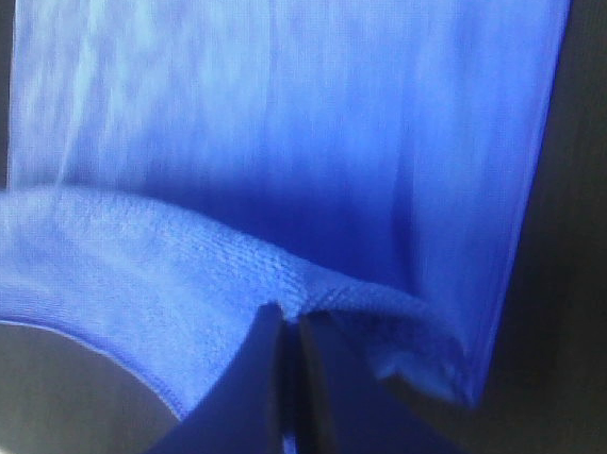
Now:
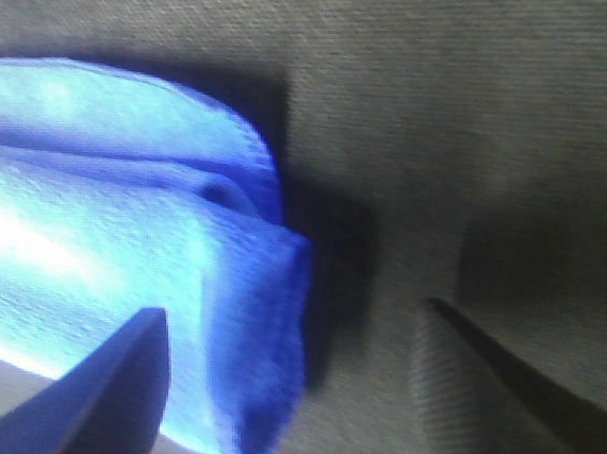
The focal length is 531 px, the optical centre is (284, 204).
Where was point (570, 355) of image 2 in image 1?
out of view
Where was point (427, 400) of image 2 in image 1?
on the gripper
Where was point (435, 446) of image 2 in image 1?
on the gripper
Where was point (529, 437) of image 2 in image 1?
on the gripper
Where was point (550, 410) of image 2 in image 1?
on the gripper
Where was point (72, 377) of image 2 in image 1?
on the gripper
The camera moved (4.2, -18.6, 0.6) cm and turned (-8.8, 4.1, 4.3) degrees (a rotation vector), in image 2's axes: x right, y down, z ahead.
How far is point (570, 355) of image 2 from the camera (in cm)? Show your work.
Same point in image 1: out of view, so can't triangulate
Depth ≈ 12.5 cm
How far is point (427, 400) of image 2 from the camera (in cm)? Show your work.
Same point in image 1: it moves with the camera, so can't triangulate
Depth ≈ 11.4 cm
